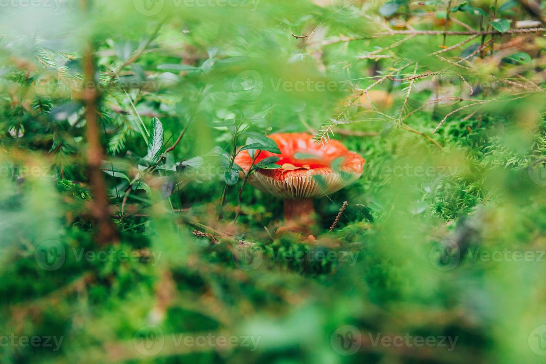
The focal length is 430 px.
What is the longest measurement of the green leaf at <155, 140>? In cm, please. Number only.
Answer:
2.8
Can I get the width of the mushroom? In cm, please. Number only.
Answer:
9.2
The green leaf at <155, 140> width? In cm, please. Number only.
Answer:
1.0
